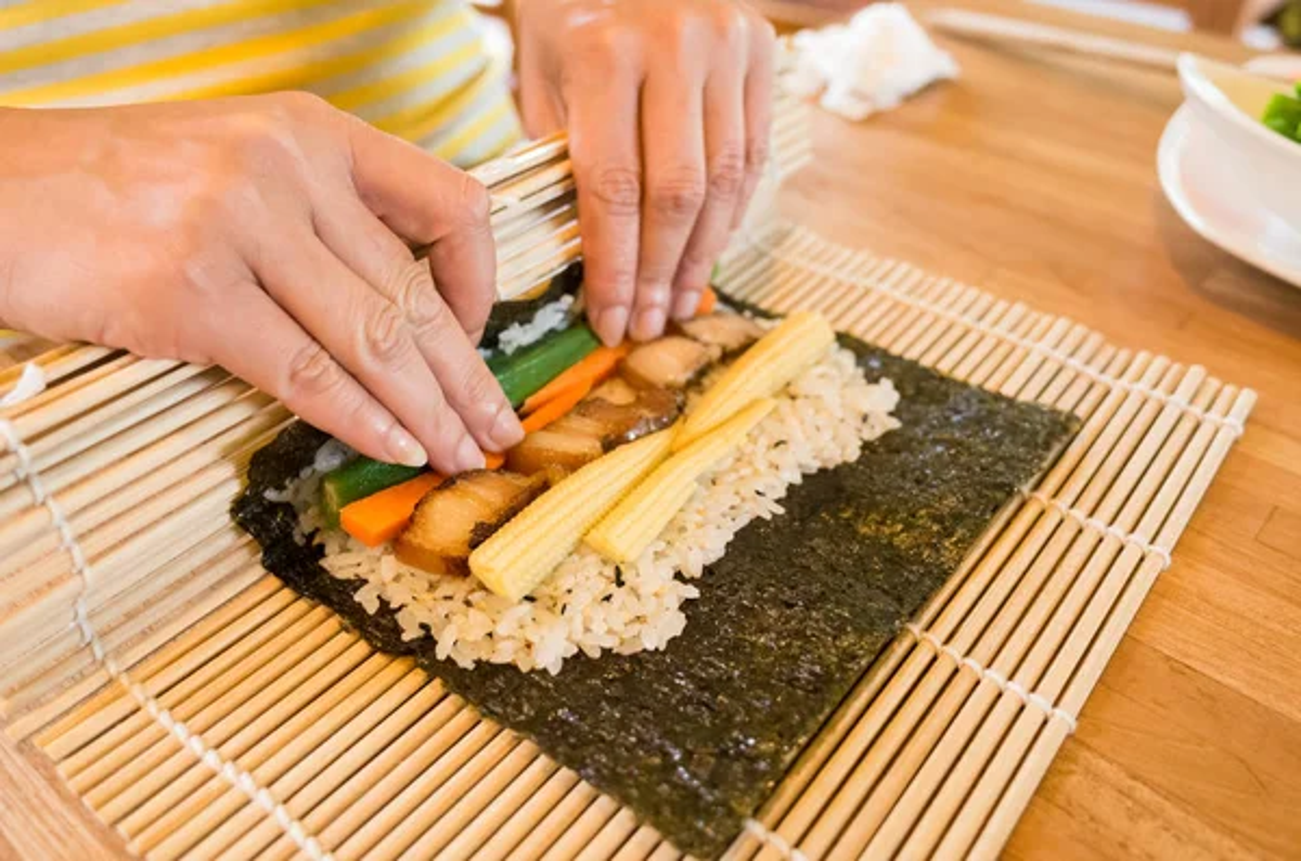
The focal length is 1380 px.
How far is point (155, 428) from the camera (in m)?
0.339
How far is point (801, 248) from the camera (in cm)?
53.1
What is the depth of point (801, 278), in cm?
51.2
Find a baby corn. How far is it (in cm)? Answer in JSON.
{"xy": [562, 519], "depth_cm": 37.0}
